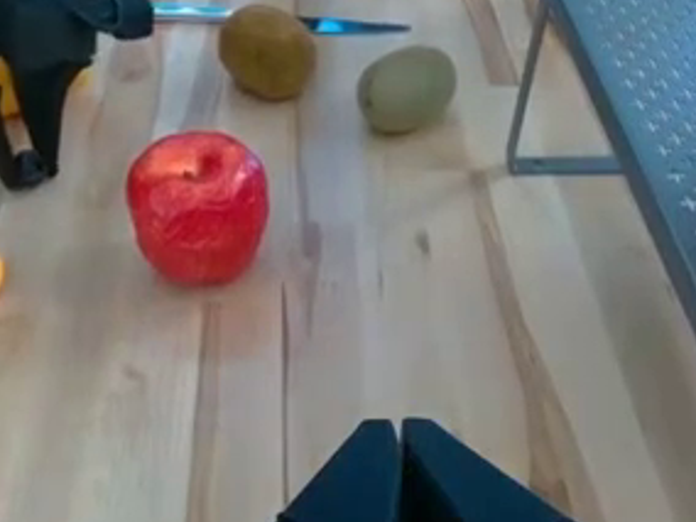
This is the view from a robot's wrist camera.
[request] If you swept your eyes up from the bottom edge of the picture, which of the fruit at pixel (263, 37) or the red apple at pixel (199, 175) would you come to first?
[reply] the red apple
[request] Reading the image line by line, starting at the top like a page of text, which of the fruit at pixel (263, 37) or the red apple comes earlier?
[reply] the fruit
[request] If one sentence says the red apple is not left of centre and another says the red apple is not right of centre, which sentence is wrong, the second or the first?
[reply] the first
